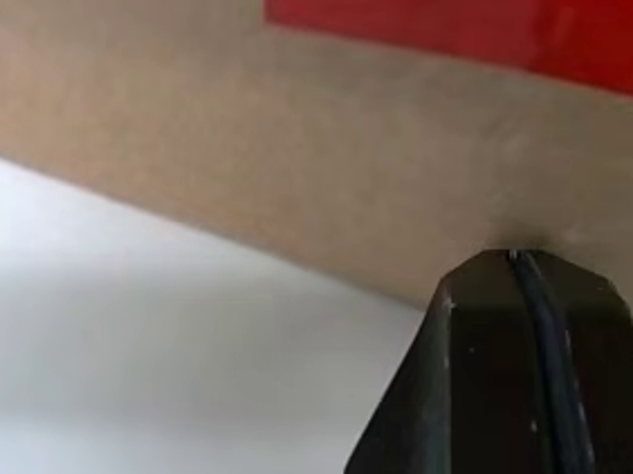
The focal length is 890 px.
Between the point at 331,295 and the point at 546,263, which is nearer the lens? The point at 546,263.
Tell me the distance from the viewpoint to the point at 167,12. 8.6 centimetres.
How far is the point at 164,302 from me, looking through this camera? 11.6 centimetres.
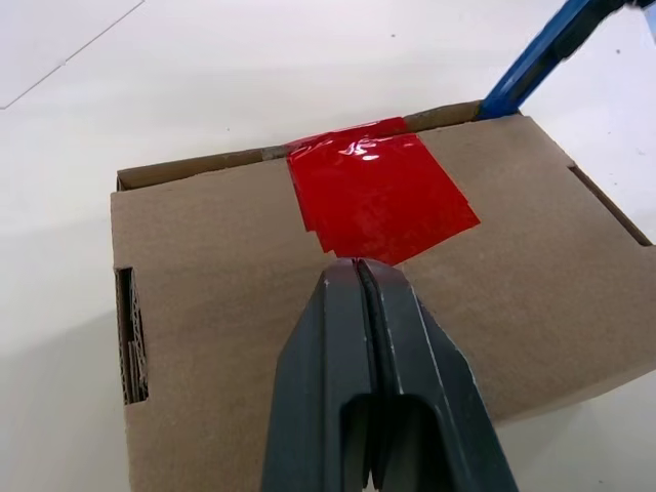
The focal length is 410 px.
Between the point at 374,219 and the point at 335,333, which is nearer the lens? The point at 335,333.
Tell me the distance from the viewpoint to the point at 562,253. 11.9 centimetres.
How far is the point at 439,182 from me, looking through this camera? 13.3 centimetres.
